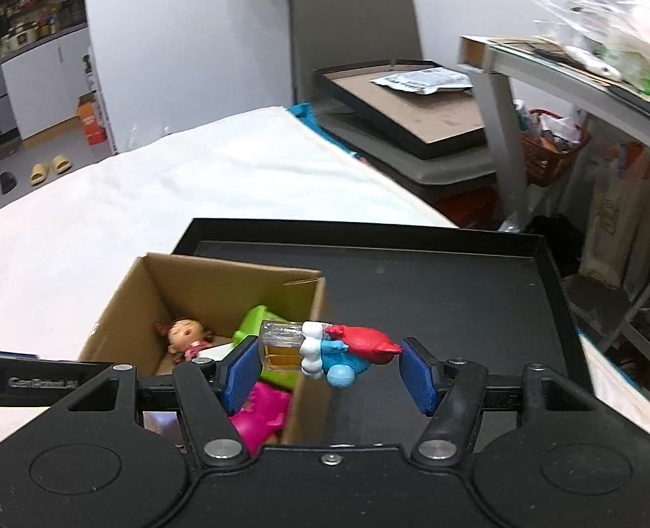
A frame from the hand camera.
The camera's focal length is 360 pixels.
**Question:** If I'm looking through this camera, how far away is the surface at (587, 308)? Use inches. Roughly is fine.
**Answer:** 29 in.

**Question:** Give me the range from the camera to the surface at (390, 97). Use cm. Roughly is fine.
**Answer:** 70 cm.

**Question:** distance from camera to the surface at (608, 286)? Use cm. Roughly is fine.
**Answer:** 51 cm.

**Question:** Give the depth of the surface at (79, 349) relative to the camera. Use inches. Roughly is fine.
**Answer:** 12 in.

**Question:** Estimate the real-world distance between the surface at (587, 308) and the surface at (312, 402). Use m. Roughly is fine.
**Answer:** 0.86 m.

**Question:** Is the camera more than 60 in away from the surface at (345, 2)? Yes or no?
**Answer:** No.

